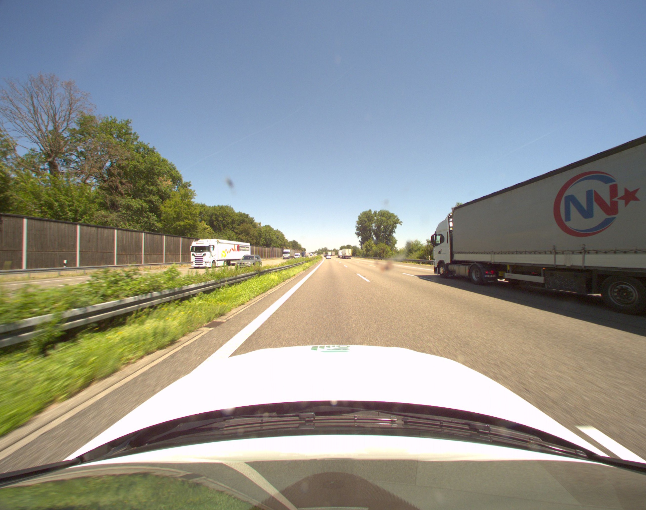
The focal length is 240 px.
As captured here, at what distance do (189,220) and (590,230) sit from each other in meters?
46.7

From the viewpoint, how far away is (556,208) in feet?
24.8

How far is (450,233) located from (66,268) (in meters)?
30.0

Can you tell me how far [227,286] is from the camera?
32.6 ft

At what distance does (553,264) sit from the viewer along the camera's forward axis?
7695 mm

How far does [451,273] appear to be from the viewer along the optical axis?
14.3 meters

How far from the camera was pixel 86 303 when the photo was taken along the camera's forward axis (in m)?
4.08

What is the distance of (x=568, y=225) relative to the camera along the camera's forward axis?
7.18 m

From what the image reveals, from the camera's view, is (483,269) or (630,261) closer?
(630,261)

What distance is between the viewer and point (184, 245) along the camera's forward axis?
4053 centimetres

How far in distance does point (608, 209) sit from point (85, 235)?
3601cm

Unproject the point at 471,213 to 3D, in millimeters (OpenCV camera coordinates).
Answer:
(7189, -1964, 12052)

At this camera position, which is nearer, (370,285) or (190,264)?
(370,285)

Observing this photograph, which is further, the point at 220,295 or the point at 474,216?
the point at 474,216

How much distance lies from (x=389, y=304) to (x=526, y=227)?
6.04 m

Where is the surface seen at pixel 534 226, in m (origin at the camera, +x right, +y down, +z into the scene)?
(7.16, -0.93, 8.34)

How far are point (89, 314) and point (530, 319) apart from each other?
8787mm

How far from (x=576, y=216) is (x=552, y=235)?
2.86 ft

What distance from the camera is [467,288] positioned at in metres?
10.4

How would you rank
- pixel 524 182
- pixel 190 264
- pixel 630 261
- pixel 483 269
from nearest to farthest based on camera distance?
1. pixel 630 261
2. pixel 524 182
3. pixel 483 269
4. pixel 190 264

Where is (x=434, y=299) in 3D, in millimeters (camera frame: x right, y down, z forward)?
(3519, 1493, 7950)

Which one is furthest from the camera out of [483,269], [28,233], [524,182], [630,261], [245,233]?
[245,233]

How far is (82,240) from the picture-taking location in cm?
2377
